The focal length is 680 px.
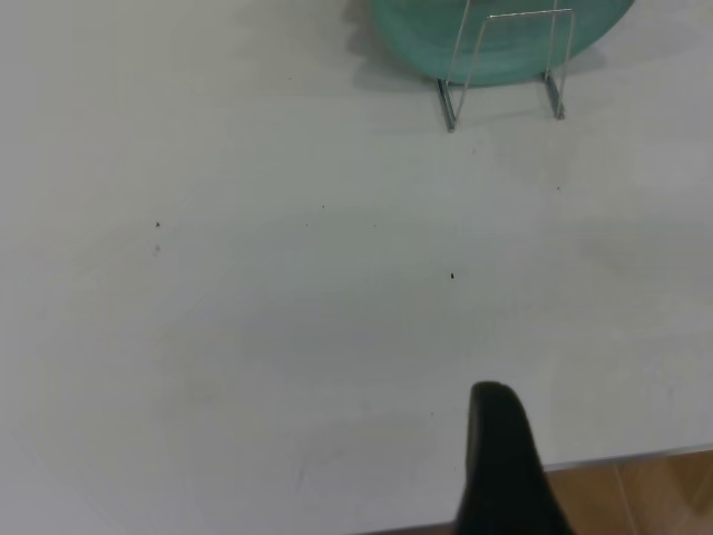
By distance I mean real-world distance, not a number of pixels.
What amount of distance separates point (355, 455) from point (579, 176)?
26.0 cm

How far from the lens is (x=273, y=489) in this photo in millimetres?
416

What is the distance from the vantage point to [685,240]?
0.478 m

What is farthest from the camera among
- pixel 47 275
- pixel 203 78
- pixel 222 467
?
pixel 203 78

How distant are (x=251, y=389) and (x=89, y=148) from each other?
0.793ft

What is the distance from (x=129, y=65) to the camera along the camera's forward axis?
0.573m

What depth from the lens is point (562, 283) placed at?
467 mm

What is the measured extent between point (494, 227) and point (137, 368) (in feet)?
0.865

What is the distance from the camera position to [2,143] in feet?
1.779

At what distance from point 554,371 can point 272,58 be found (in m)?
0.340

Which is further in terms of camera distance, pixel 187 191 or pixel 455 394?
pixel 187 191

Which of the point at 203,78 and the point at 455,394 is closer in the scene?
the point at 455,394

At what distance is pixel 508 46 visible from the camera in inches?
20.74

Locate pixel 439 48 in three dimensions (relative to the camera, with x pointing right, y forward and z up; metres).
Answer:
(0.057, 0.520, 0.173)

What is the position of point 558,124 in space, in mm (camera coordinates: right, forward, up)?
(150, 528, 117)

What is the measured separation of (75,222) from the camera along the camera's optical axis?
0.507m

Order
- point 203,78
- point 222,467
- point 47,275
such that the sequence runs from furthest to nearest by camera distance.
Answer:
point 203,78 → point 47,275 → point 222,467

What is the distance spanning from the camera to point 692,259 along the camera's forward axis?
0.471m

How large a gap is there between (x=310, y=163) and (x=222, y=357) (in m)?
0.165

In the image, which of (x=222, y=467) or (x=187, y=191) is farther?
(x=187, y=191)

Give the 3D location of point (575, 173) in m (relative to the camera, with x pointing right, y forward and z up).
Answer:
(0.156, 0.507, 0.076)

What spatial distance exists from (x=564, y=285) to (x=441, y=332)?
0.091 m

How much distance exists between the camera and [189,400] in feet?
1.453
